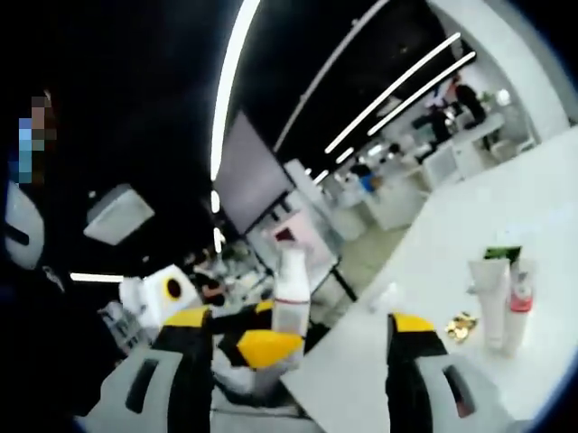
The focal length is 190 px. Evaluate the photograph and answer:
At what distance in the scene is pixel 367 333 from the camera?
0.42 metres

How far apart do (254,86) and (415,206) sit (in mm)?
2818

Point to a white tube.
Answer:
(492,302)

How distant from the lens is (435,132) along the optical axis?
117.70 inches

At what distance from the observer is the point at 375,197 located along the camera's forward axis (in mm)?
2739

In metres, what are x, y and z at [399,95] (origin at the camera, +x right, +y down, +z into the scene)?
(2.364, -3.124, 3.347)

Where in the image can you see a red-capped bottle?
(519,299)

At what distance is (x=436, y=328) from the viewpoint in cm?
27.6

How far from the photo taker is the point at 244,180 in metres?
0.75

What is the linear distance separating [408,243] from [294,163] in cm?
459.0

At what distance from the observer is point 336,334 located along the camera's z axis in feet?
1.66

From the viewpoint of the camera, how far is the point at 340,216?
3.89m

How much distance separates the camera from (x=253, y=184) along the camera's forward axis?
710 millimetres

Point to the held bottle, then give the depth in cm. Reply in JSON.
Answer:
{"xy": [291, 284], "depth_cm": 13.3}

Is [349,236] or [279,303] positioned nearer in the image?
[279,303]

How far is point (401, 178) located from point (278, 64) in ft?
7.59

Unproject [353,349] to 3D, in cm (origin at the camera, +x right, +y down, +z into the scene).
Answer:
(13.3, 31.3, 39.6)

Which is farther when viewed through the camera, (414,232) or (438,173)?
(438,173)

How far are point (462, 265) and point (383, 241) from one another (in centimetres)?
265.0

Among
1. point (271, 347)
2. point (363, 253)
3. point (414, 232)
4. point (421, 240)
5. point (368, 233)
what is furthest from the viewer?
point (368, 233)
